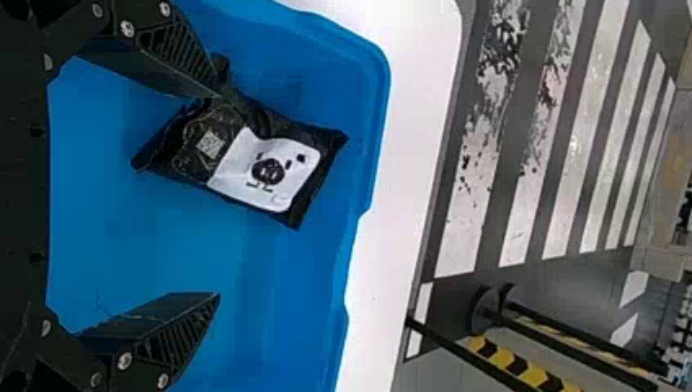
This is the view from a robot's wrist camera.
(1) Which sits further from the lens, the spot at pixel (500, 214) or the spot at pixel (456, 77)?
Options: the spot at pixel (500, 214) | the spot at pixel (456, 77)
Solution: the spot at pixel (500, 214)
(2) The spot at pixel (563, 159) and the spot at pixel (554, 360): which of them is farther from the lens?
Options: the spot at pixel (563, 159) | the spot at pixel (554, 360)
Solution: the spot at pixel (563, 159)
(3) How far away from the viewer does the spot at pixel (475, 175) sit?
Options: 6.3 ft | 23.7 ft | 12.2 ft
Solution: 6.3 ft
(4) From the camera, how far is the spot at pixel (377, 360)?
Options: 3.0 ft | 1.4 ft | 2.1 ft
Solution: 1.4 ft
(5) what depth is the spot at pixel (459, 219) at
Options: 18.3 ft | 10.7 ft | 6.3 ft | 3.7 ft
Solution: 6.3 ft
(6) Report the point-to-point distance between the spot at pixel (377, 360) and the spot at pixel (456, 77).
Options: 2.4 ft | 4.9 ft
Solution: 4.9 ft
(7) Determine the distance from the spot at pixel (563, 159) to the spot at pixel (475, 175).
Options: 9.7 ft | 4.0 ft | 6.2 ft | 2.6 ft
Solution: 4.0 ft
